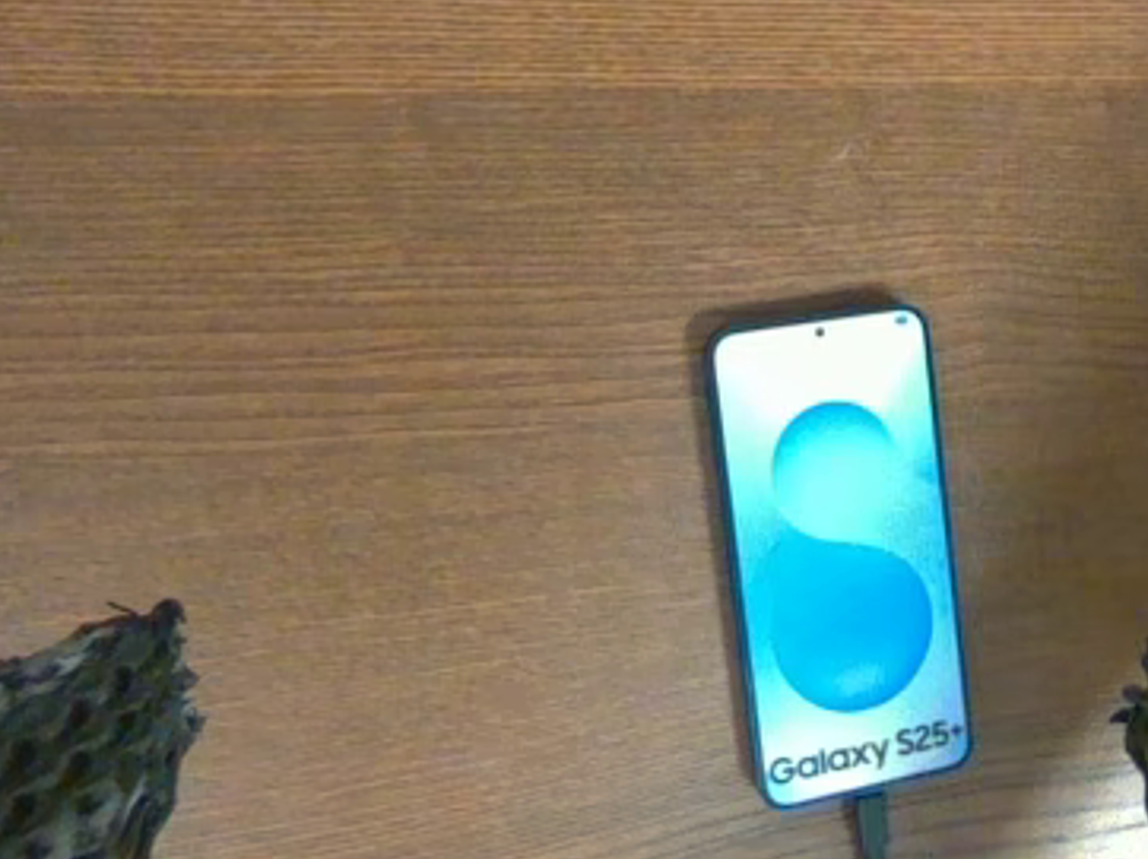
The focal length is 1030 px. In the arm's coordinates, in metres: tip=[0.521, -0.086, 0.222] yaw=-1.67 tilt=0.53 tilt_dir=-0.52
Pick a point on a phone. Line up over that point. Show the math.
Phone: pixel (822, 397)
Going straight down, the gripper lands at: (499, 445)
Offset right in the image ≈ 0.101 m
Offset up in the image ≈ 0.015 m
Image right, in the arm's axes = (cos(yaw), sin(yaw)) = (cos(-1.67), sin(-1.67)) = (-0.099, -0.995)
Image up, in the arm's axes = (-sin(yaw), cos(yaw)) = (0.995, -0.099)
Move = offset right × image right + offset up × image up = 0.101 × (-0.099, -0.995) + 0.015 × (0.995, -0.099) = (0.005, -0.102) m
Goal = tip + move = (0.521, -0.086) + (0.005, -0.102) = (0.526, -0.188) m
Distance to move = √(0.005² + (-0.102)²) = 0.102 m
Already lined up (within 0.02 m)? 0.102 ≥ 0.02, so no
